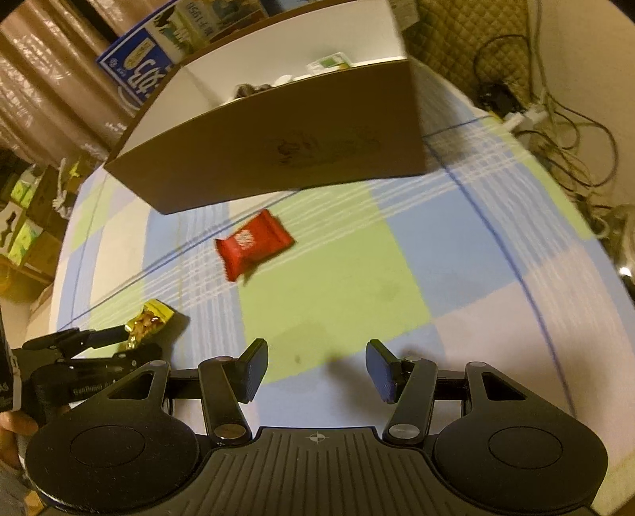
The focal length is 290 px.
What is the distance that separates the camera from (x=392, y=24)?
285 millimetres

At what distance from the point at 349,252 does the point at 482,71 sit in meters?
0.695

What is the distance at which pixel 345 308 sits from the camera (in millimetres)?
228

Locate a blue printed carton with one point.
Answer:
[139,67]

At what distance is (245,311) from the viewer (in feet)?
0.856

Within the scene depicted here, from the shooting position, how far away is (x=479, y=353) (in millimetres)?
176

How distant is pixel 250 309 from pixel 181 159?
16.5cm

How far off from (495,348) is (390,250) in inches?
4.41

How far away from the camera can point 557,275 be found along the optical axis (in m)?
0.170

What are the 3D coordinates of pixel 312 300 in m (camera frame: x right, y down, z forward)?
(-0.004, 0.021, 0.241)

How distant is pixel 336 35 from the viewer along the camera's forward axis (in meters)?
0.317

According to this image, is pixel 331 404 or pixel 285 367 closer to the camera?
pixel 331 404

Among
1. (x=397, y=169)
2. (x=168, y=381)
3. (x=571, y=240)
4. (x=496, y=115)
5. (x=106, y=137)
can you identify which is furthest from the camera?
(x=106, y=137)

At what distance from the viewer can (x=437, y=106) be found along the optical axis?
28.0 centimetres

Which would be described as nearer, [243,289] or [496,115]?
[243,289]

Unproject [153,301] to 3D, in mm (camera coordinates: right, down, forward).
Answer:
(-173, 29, 281)

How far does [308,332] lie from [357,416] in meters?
0.075

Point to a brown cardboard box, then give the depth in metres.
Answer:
[278,154], 0.248 metres

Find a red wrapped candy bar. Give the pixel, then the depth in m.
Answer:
(253, 244), 0.264 m

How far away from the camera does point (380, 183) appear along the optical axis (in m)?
0.264
